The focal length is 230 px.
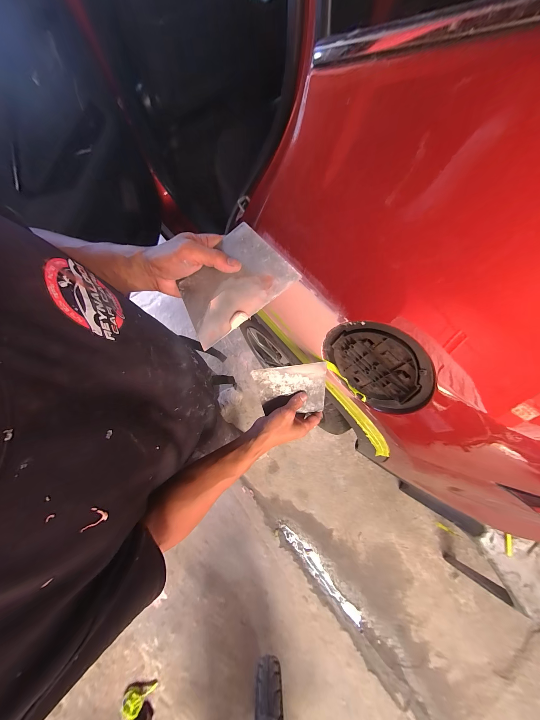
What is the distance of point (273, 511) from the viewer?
47.26 inches

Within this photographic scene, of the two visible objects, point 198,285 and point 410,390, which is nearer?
point 198,285

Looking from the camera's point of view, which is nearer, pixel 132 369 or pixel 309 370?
pixel 132 369

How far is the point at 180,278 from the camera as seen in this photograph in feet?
0.935

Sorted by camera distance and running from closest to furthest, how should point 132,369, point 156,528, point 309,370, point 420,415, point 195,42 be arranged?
point 132,369 → point 156,528 → point 309,370 → point 420,415 → point 195,42

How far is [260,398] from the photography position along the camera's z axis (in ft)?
1.449

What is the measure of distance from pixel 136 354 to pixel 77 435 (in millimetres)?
101

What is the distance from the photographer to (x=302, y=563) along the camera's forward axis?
1.152m

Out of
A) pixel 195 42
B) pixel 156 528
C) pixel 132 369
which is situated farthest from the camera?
pixel 195 42

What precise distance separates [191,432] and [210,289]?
0.222 m

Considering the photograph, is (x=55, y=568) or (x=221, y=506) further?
(x=221, y=506)

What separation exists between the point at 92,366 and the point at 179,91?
146.7 centimetres

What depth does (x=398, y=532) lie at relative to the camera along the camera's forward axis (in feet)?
3.909

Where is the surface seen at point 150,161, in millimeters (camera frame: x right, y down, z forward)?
(-636, -1055, 1223)

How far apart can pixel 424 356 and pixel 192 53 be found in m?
1.484

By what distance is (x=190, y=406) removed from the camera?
13.68 inches

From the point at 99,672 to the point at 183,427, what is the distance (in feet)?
5.056

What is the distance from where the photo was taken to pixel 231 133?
3.832 feet

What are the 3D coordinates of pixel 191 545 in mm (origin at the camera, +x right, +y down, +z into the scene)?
(-385, 910, 1127)

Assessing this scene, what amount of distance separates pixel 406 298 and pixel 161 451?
842 mm

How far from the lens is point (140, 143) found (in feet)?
3.790

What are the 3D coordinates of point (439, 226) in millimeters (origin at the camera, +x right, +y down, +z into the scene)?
(476, -375, 645)

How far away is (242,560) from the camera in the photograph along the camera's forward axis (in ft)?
3.736
